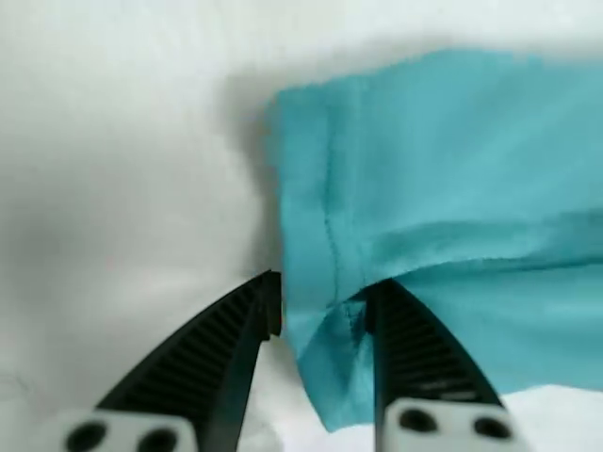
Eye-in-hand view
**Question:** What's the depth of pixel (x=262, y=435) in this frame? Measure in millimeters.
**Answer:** 164 mm

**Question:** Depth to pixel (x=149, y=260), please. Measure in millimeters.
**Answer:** 129 mm

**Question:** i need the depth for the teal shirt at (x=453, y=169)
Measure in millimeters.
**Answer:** 116 mm

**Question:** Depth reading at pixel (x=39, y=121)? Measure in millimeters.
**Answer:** 109 mm

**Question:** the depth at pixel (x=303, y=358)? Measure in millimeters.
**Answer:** 138 mm

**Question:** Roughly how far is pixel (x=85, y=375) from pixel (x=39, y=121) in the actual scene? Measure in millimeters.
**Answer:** 89 mm

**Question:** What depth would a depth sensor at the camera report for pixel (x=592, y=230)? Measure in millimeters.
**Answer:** 127 mm

